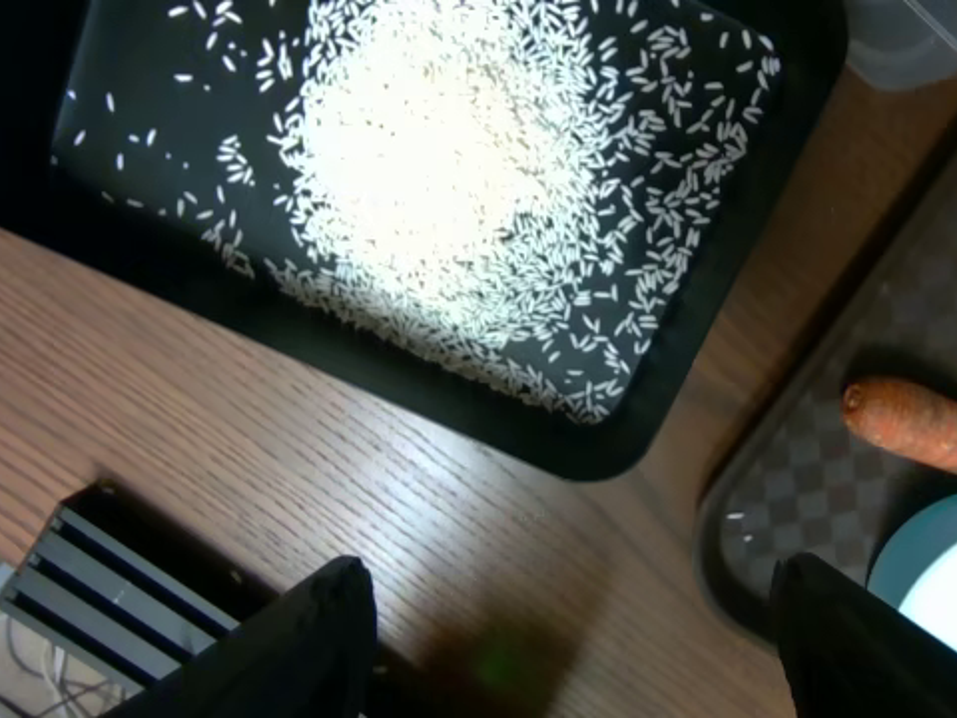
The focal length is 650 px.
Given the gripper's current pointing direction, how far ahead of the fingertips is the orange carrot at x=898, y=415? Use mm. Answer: 135
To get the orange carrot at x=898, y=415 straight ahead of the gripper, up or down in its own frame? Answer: down
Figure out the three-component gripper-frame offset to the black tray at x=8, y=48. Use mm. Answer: left: 197, up: 71, forward: 180
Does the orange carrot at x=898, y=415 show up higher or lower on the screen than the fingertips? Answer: higher
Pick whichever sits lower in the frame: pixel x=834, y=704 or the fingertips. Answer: pixel x=834, y=704
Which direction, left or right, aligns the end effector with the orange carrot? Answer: right
